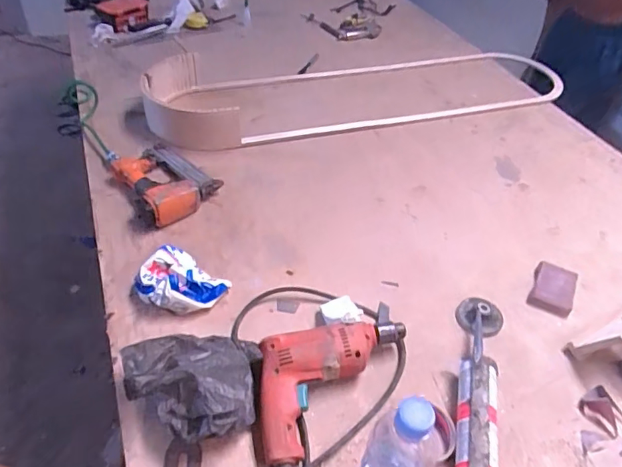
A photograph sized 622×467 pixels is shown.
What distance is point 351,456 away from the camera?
62.3cm

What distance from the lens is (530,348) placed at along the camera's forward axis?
0.75 m

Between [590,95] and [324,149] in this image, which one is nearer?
[324,149]

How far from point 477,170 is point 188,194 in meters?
0.63

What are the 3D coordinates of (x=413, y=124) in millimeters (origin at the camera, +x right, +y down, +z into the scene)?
(254, -271, 1206)

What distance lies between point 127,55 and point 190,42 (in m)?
0.21

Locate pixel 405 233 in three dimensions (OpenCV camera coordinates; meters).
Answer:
(0.187, -0.001, 0.959)

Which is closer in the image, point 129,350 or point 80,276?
point 129,350

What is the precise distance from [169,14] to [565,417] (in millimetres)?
1511

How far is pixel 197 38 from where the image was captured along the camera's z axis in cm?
153.1

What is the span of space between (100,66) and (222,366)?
1.05m

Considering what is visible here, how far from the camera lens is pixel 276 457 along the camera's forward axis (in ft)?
1.95

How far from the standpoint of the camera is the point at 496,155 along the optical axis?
1133mm

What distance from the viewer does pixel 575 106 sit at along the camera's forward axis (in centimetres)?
151.7

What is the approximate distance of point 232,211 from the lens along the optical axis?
3.142ft

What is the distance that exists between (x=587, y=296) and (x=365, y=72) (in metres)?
0.85

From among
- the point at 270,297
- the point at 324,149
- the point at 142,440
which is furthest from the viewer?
the point at 324,149

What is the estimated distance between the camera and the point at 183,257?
820 millimetres

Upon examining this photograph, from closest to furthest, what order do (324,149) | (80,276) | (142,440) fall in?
(142,440) < (324,149) < (80,276)

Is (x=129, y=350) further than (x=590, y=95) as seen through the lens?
No

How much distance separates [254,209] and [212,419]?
0.47 m

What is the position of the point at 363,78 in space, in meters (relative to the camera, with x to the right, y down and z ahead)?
(0.150, -0.438, 1.379)

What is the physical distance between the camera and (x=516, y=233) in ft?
3.13
